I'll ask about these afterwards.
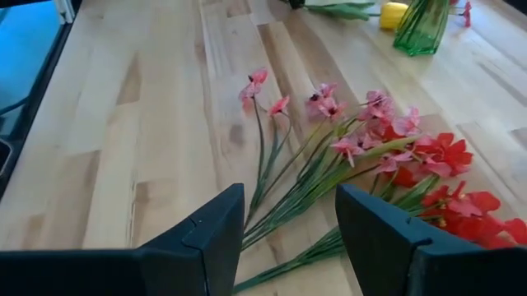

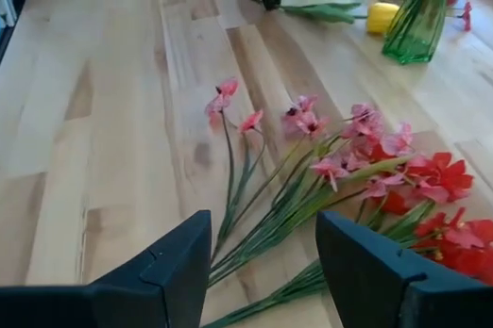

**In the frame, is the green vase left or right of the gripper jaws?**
Right

